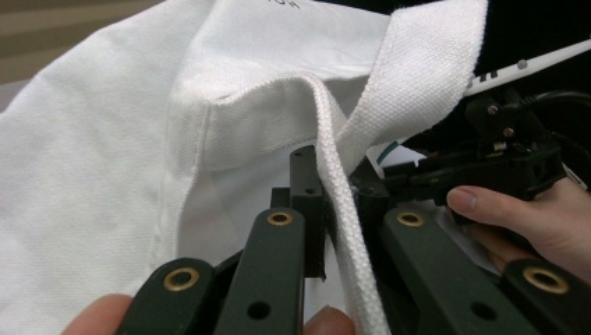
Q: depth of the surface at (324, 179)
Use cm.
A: Looking through the camera, the surface at (324, 179) is about 9.0 cm away.
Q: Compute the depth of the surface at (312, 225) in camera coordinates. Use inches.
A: The depth of the surface at (312, 225) is 3.4 in.
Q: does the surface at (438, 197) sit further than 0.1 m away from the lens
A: yes
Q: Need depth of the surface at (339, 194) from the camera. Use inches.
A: The surface at (339, 194) has a depth from the camera of 3.3 in.
